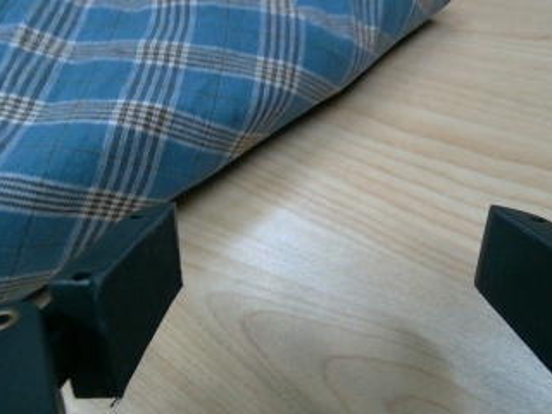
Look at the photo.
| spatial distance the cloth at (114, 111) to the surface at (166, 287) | 0.07 metres |
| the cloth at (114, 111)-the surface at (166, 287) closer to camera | The surface at (166, 287) |
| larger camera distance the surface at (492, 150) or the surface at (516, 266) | The surface at (492, 150) |
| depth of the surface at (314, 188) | 0.15 metres |
